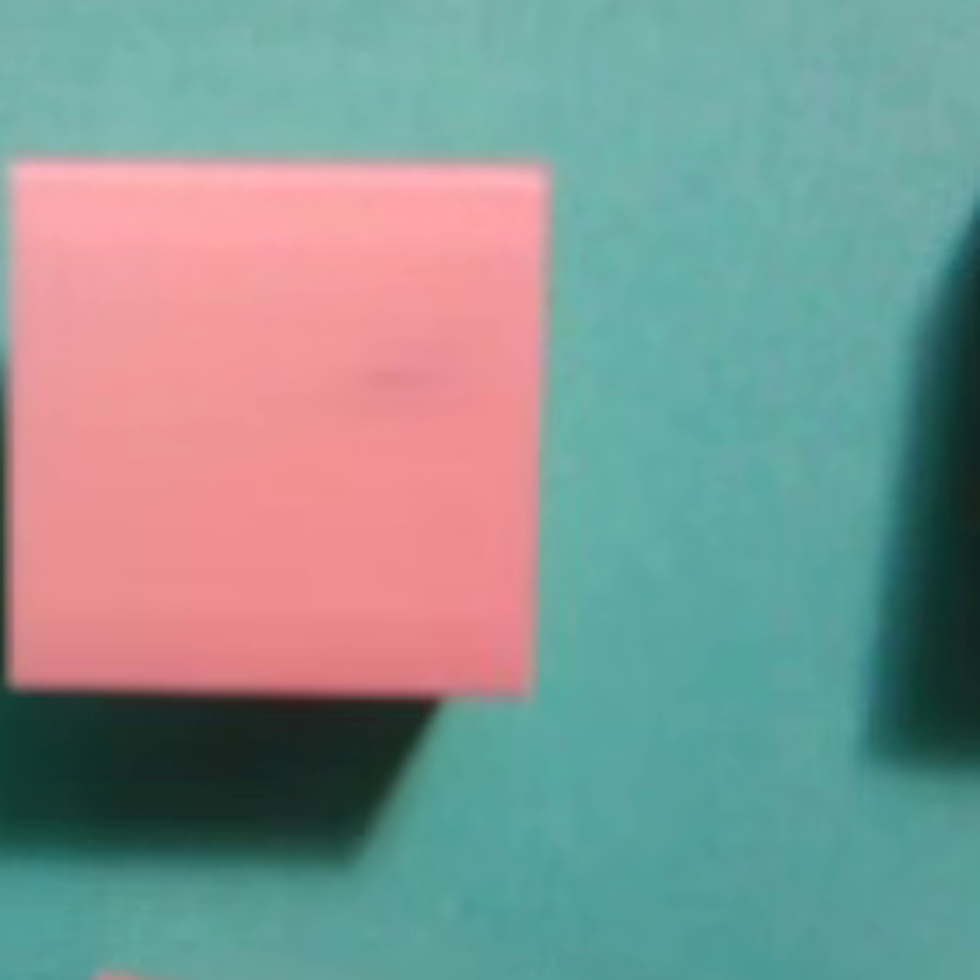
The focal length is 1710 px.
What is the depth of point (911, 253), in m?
0.124
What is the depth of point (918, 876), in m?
0.128
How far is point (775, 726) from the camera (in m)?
0.127
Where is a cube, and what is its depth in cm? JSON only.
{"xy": [278, 362], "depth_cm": 9.5}
